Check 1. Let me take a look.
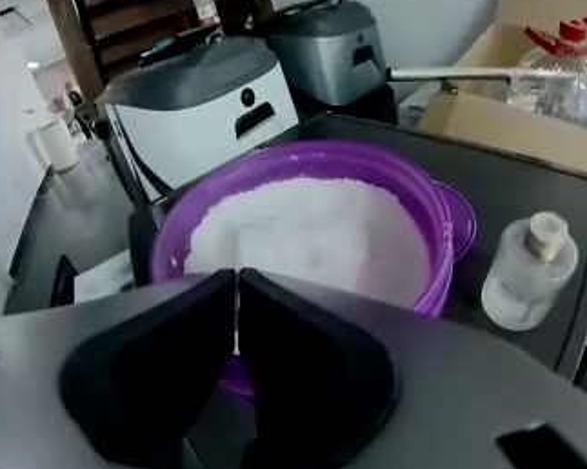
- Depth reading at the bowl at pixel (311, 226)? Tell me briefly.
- About 184 millimetres from the camera.
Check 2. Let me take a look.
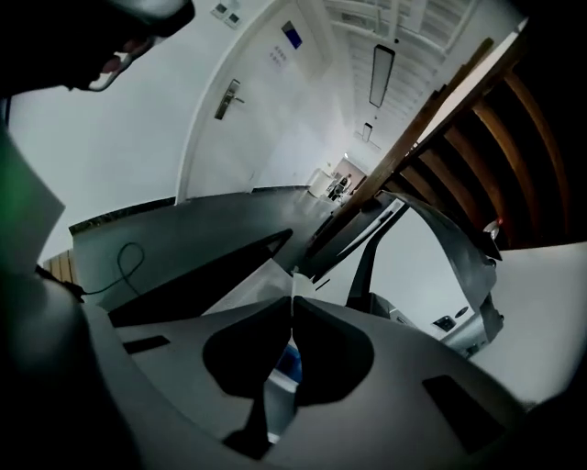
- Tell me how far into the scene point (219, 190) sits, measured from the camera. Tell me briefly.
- Somewhere near 1467 millimetres.
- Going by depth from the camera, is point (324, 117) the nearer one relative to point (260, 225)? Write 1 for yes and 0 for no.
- 0
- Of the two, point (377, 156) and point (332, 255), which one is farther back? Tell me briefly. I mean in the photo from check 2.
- It's point (377, 156).
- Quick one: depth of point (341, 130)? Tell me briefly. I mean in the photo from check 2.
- 2779 millimetres or so.
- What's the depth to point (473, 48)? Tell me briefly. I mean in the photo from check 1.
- I'd estimate 655 millimetres.
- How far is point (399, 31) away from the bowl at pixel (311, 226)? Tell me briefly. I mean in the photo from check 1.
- I get 1430 millimetres.
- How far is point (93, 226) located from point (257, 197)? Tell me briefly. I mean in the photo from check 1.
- Somewhere around 2304 millimetres.
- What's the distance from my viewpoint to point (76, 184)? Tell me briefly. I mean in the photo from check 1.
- 2542 millimetres from the camera.
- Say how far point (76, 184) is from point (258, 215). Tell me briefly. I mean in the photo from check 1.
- My estimate is 3402 millimetres.
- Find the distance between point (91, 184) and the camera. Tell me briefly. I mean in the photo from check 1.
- It's 2474 millimetres away.
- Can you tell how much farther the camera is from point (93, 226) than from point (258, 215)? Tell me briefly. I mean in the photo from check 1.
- 1706 millimetres more distance.
